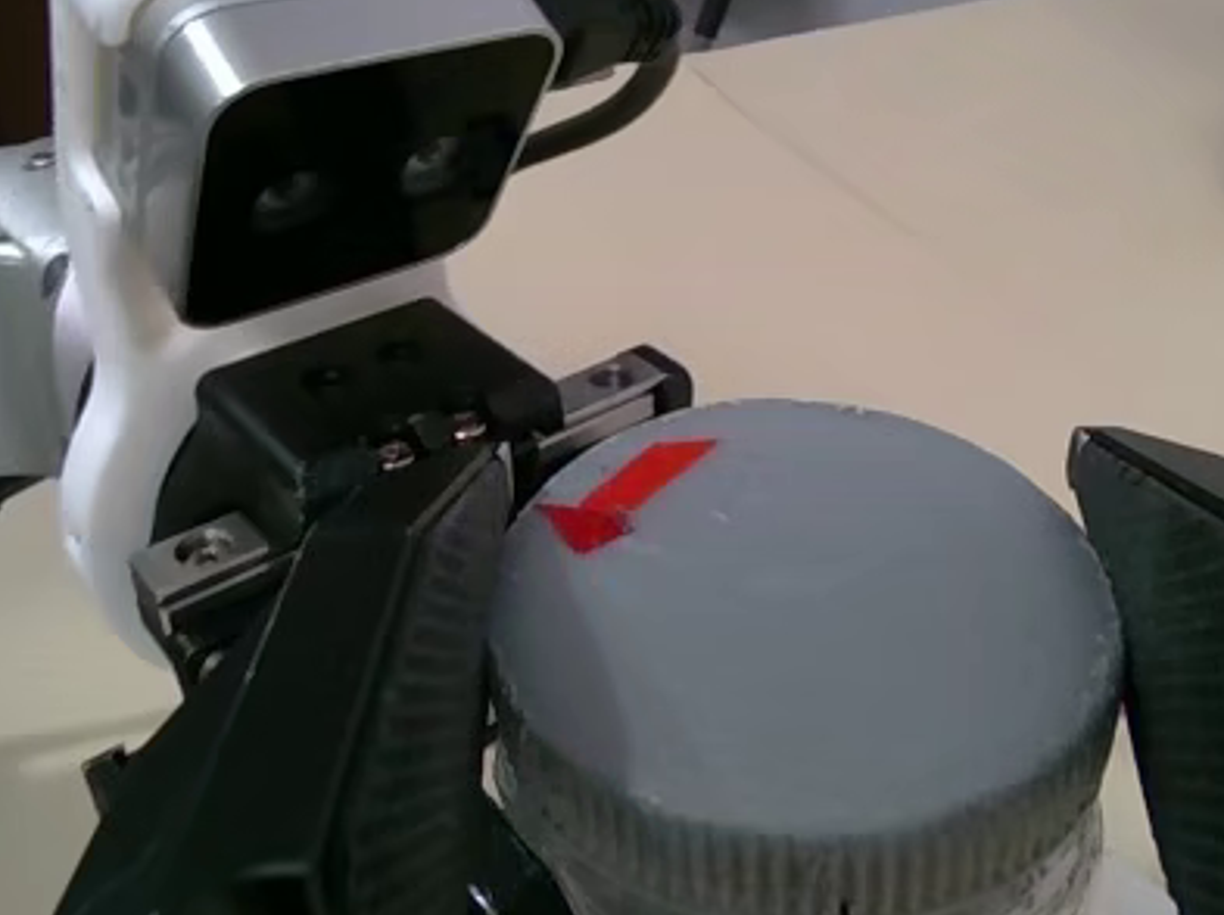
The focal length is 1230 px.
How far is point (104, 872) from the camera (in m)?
0.060
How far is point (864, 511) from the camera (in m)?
0.100
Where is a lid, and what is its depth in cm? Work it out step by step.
Position in the image: (792, 652)
Edges: (496, 664), (1119, 664)
Size in the image = 1119 - 496 = 623 px
Real size ≈ 4.4 cm
Depth = focal length * real size / size in the image = 1230 * 4.4 / 623 = 8.7 cm
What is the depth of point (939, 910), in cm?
7.8
